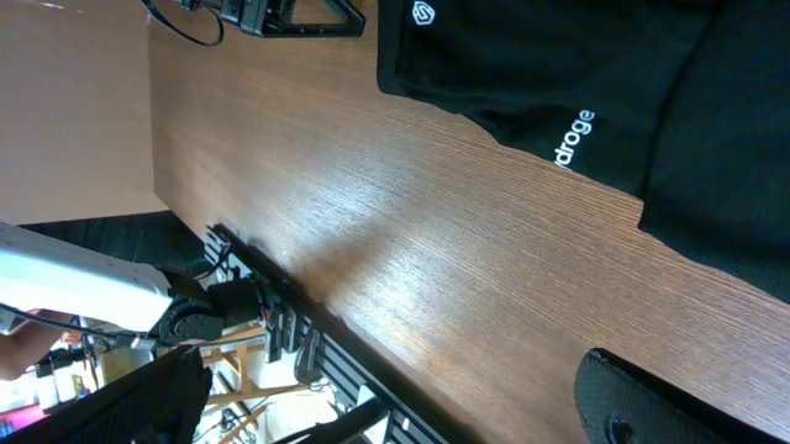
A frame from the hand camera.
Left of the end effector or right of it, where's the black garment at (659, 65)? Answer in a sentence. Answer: Relative to the gripper, the black garment at (659, 65) is on the right.
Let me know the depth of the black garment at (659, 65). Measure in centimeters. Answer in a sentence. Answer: The camera's distance to the black garment at (659, 65) comes out to 21cm.
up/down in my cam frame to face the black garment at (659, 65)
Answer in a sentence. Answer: In the wrist camera image, pointing straight at the black garment at (659, 65) requires the gripper to move up.
